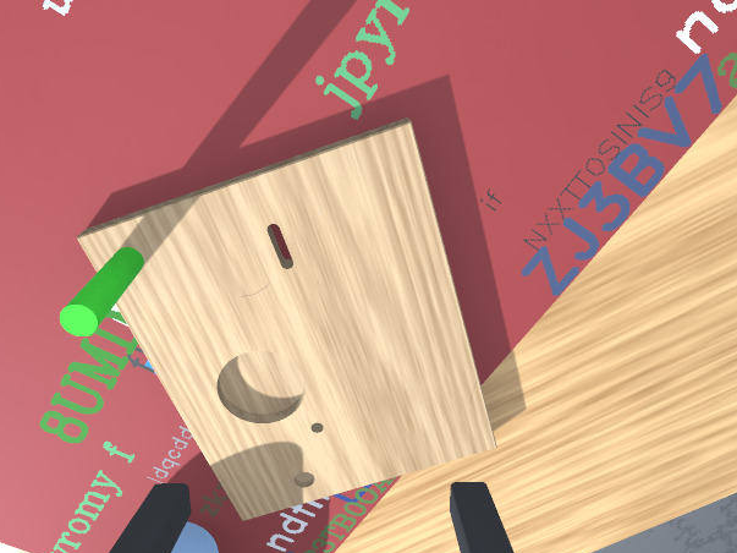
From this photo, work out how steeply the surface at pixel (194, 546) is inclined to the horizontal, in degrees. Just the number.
90
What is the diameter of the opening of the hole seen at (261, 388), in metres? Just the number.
0.032
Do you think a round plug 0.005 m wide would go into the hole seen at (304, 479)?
Yes.
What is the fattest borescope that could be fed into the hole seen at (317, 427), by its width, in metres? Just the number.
0.005
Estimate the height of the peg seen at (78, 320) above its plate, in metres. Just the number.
0.041
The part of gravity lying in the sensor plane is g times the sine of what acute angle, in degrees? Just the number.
24
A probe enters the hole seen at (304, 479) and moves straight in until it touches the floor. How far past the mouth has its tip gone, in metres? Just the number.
0.003
